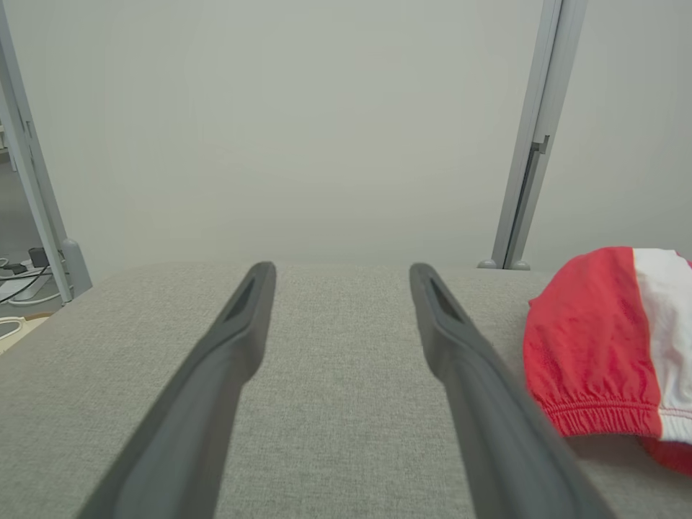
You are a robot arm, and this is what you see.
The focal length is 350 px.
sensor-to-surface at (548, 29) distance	57.4 centimetres
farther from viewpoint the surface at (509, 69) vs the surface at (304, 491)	the surface at (509, 69)
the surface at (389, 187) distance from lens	73.0 centimetres
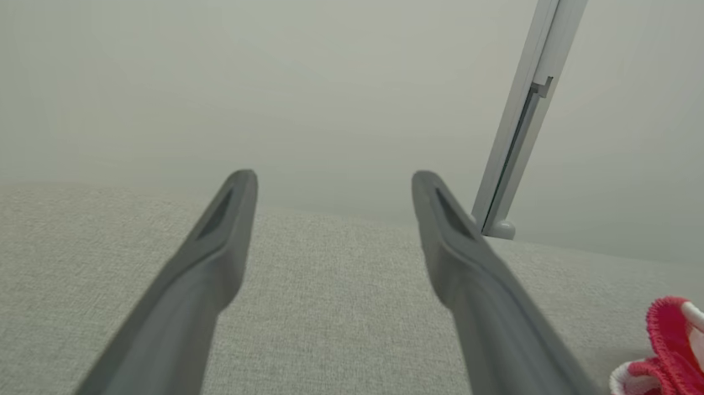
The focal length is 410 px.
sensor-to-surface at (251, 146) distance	72.2 centimetres
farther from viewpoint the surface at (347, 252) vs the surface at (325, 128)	the surface at (325, 128)
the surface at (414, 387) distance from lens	25.7 centimetres
